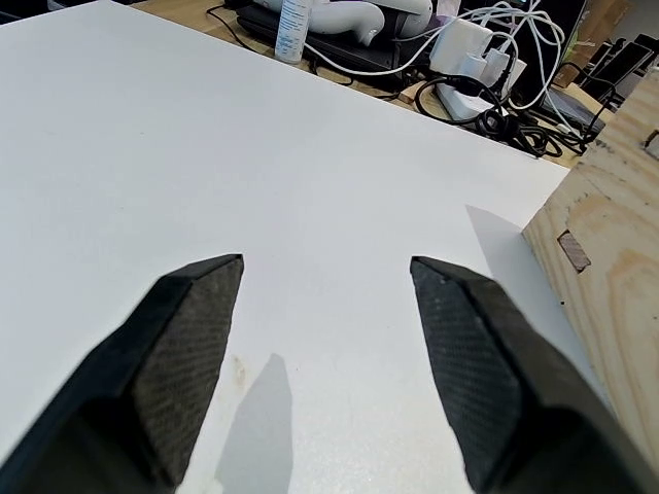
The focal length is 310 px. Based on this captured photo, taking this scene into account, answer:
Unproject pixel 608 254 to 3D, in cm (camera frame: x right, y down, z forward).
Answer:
(17.8, -0.1, 19.8)

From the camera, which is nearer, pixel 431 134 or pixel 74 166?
pixel 74 166

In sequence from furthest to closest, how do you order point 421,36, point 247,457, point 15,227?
1. point 421,36
2. point 15,227
3. point 247,457

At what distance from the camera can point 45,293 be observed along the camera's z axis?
13.5 cm

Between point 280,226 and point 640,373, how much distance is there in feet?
0.71

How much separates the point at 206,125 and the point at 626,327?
0.32 m

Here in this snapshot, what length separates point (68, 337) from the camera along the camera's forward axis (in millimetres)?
126

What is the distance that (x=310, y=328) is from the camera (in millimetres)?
160

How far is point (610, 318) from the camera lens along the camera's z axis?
7.42 inches

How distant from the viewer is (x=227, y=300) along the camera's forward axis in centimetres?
8.9

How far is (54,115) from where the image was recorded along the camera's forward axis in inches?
8.37

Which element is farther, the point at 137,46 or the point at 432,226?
the point at 137,46

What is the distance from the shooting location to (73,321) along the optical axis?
13.1 cm

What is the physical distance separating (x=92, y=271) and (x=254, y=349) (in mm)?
85

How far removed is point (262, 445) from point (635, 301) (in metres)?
0.21

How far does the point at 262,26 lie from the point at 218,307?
522 mm

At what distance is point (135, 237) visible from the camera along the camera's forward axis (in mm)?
167

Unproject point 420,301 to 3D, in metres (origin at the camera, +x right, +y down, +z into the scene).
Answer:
(0.028, 0.014, 0.095)

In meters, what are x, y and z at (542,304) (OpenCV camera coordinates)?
(0.155, 0.035, 0.226)

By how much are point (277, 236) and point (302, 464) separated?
0.12 meters

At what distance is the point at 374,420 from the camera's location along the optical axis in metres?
0.14

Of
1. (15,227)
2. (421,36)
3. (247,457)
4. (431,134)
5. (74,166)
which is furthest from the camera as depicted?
(421,36)

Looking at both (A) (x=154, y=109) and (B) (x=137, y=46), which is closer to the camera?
(A) (x=154, y=109)
